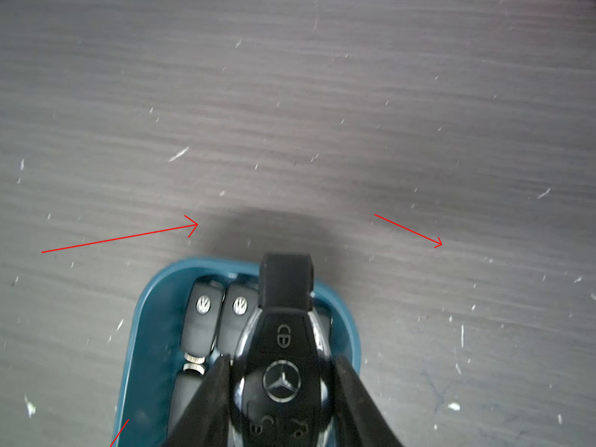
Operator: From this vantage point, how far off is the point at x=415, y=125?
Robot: About 240 mm
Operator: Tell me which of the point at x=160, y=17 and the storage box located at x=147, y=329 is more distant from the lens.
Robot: The point at x=160, y=17
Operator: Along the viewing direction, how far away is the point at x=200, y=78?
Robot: About 265 mm
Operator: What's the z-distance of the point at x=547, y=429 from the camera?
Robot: About 212 mm
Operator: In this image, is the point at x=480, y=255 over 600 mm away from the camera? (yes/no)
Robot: No
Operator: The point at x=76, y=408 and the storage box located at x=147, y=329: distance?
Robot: About 168 mm
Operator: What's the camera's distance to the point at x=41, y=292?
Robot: About 263 mm
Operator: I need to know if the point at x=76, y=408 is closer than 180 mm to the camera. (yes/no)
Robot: No
